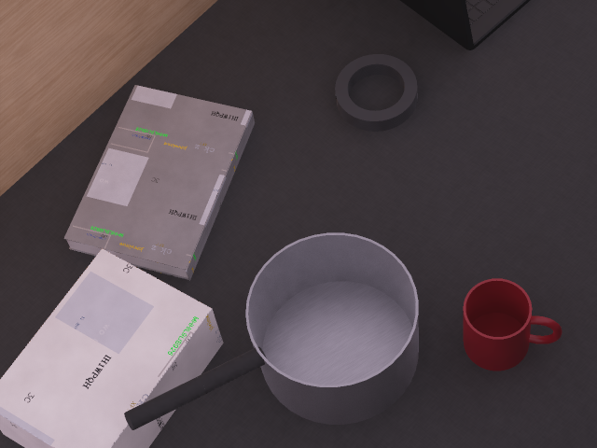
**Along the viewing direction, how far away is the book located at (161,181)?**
6.3 feet

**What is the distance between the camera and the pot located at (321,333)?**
6.0 feet

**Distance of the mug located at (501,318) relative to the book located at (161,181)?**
1.6 feet

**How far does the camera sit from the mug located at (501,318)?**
5.9 feet

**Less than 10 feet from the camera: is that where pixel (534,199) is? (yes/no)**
Yes

